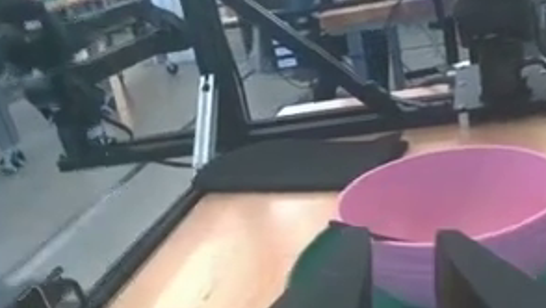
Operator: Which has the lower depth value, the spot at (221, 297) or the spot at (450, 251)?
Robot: spot at (450, 251)
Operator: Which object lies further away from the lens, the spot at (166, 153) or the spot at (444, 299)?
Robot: spot at (166, 153)
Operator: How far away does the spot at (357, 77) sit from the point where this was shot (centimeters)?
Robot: 76.9
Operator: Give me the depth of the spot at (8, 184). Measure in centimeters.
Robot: 356.1
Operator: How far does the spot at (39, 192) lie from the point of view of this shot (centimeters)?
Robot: 332.6
